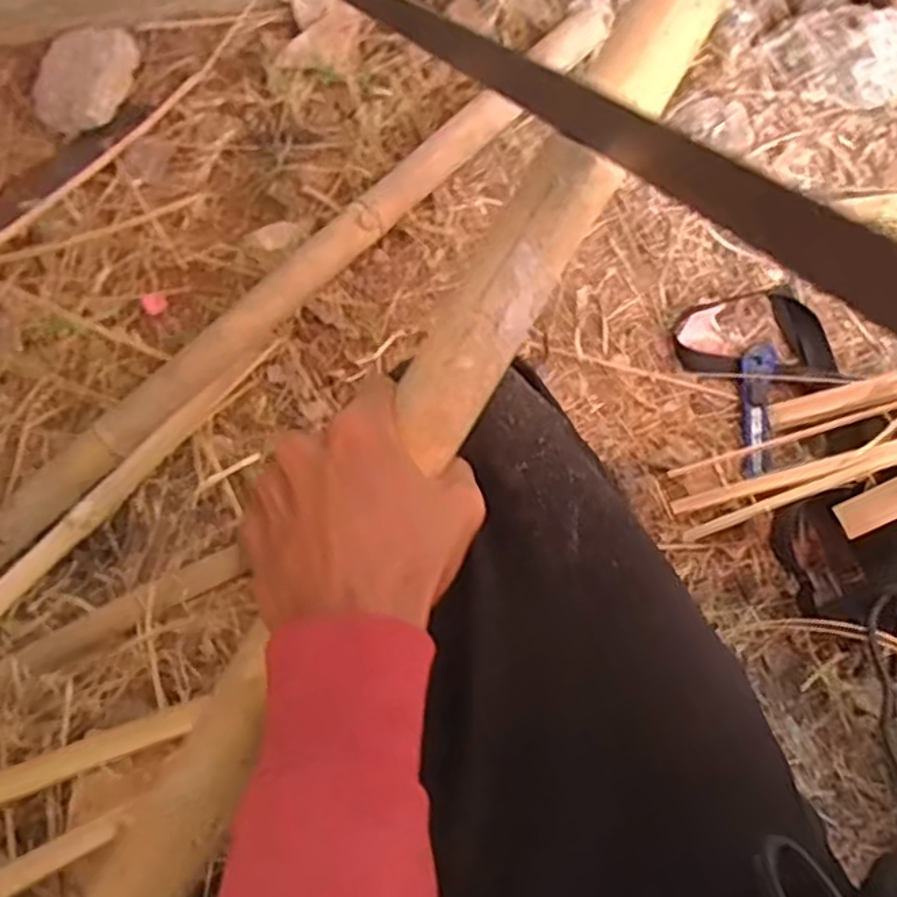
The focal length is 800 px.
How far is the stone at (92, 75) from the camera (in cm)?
80.6
